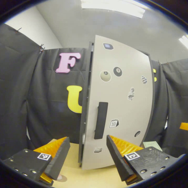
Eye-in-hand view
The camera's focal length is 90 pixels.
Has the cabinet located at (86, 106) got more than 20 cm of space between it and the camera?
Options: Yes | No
Yes
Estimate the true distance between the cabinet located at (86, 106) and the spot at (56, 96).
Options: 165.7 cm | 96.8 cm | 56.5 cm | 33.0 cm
56.5 cm
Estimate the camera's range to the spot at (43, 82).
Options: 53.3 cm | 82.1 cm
82.1 cm
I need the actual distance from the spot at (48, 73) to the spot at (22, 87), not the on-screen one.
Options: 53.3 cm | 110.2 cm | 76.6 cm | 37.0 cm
37.0 cm
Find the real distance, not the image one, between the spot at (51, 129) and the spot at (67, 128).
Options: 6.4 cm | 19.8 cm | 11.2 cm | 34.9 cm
19.8 cm
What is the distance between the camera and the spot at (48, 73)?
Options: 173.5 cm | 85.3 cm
85.3 cm
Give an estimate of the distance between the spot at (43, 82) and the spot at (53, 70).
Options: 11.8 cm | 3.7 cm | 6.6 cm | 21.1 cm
21.1 cm
